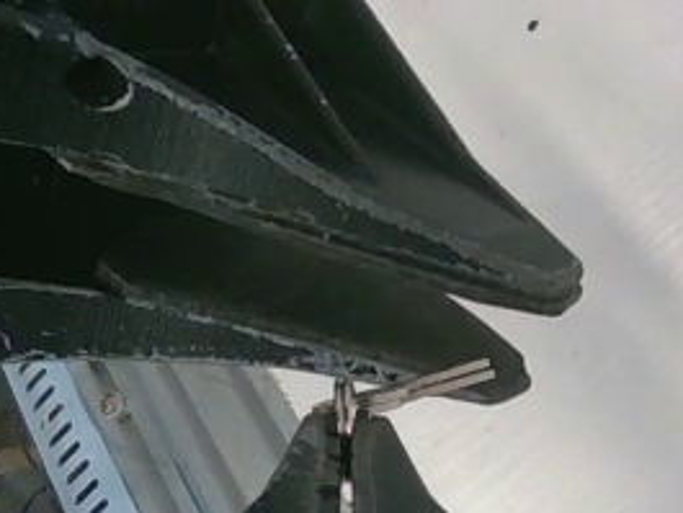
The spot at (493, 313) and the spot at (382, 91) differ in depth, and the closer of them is the spot at (382, 91).
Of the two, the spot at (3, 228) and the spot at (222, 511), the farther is the spot at (222, 511).
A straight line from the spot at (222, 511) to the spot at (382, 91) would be 28.0 cm long.
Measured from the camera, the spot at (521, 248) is 16.4 cm away.
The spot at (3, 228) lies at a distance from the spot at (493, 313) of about 23.4 cm.
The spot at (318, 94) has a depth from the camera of 17.0 cm.
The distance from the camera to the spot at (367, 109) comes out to 18.4 cm.
